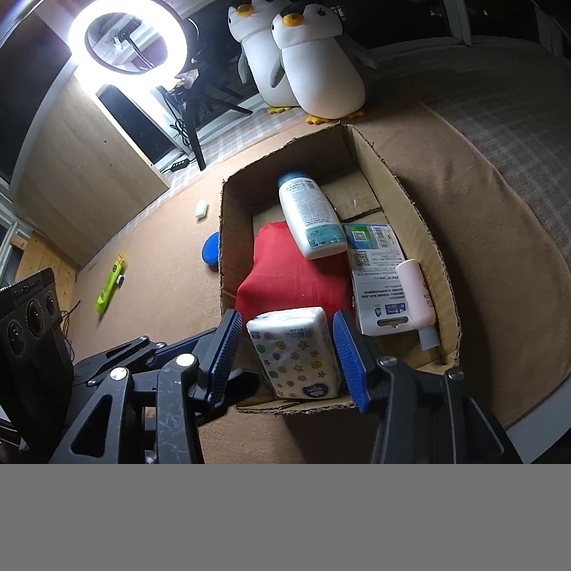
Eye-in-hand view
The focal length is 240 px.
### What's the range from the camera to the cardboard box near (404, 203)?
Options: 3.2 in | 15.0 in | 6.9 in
6.9 in

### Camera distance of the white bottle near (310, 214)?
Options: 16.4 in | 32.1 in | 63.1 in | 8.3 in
8.3 in

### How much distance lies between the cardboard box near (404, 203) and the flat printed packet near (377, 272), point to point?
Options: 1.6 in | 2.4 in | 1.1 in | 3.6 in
2.4 in

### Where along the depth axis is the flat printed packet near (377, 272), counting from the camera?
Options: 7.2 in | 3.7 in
7.2 in

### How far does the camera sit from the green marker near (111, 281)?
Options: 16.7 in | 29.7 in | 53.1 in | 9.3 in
16.7 in

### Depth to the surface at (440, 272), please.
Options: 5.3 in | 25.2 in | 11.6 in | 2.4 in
5.3 in

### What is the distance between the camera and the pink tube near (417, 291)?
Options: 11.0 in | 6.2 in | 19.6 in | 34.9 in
6.2 in

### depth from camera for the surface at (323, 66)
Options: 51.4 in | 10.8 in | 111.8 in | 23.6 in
10.8 in

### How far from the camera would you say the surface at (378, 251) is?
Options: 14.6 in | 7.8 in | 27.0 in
7.8 in

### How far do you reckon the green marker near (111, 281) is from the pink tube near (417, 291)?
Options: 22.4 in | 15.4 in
22.4 in

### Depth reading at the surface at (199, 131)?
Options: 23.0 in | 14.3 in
23.0 in

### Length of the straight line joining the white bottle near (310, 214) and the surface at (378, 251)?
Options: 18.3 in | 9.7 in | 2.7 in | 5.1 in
2.7 in

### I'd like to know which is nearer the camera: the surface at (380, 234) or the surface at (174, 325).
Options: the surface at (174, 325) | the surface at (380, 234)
the surface at (380, 234)

